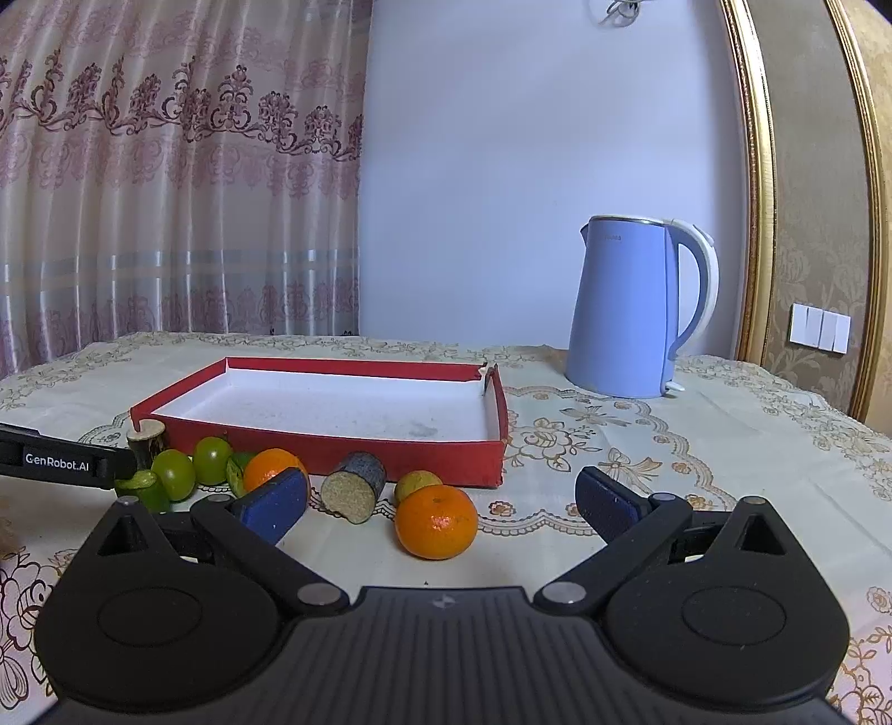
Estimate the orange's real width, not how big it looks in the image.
Somewhere near 4.6 cm.
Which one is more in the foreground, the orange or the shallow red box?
The orange is closer.
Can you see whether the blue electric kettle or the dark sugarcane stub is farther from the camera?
I think the blue electric kettle.
